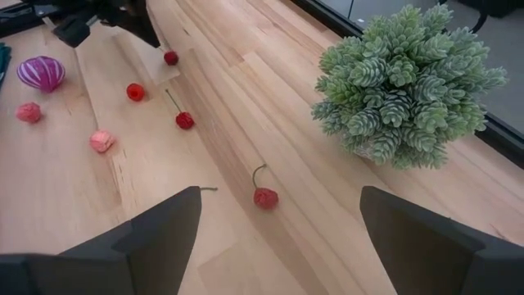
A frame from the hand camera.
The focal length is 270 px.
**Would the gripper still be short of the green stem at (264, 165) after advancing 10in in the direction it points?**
no

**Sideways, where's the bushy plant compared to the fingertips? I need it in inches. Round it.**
4in right

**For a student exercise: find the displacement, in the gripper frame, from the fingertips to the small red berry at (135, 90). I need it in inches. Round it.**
7in left; 0in up; 11in forward

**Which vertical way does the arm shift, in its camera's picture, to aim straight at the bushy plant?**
up

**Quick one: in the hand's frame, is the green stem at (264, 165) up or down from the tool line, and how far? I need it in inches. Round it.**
3in down

